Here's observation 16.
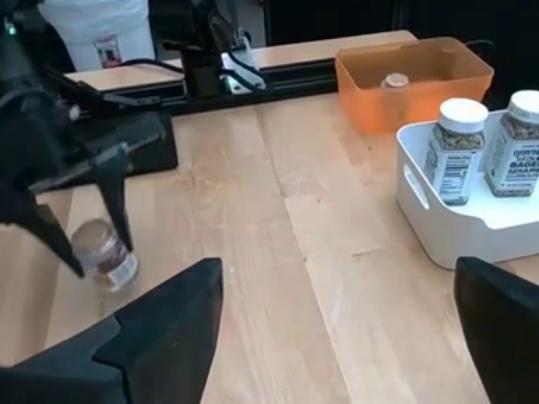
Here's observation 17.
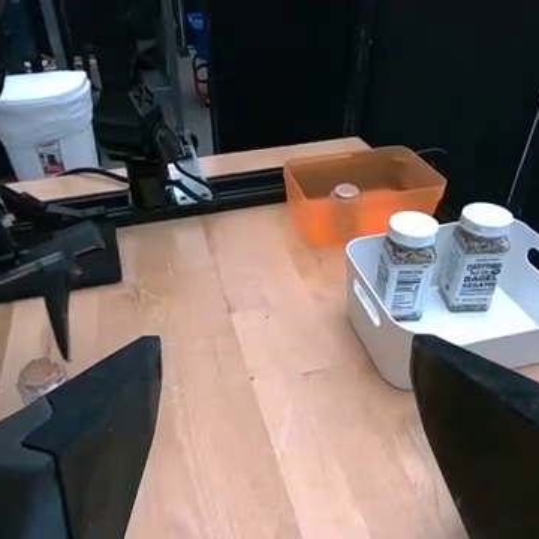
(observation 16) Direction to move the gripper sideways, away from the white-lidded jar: left.
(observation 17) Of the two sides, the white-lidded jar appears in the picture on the right.
